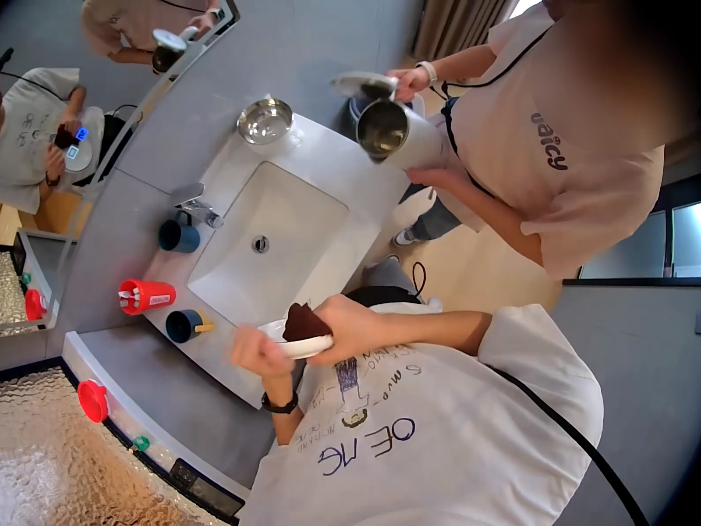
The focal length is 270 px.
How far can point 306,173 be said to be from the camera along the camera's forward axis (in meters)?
0.71

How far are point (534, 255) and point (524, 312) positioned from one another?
0.599ft

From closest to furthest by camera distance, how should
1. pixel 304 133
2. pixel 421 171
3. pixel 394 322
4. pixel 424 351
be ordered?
1. pixel 424 351
2. pixel 394 322
3. pixel 421 171
4. pixel 304 133

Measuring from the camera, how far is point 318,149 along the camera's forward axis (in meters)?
0.70

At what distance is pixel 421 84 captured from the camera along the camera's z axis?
19.92 inches

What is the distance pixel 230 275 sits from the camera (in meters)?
0.84

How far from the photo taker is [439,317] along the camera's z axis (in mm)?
387

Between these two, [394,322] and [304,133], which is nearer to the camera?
[394,322]

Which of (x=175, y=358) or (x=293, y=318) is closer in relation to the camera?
(x=293, y=318)

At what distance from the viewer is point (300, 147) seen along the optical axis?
2.317 ft

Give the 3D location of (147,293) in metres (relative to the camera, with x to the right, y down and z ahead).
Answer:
(-0.502, 0.070, 0.528)

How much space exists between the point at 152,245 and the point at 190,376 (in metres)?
0.39

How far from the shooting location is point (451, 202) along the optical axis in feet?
2.42

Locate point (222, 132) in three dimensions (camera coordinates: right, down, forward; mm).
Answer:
(-341, -371, 627)

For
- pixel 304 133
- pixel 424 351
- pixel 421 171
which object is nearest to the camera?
pixel 424 351

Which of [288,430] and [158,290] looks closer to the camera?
[288,430]

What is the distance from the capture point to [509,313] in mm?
357

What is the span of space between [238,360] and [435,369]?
0.26 meters

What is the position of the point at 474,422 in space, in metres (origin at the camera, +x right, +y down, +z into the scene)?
(0.118, 0.140, 0.195)

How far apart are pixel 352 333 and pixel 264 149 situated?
60.5 centimetres

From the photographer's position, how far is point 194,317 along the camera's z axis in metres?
0.60

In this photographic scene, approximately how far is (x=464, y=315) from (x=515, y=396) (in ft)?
0.65

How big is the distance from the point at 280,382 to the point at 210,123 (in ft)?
2.08
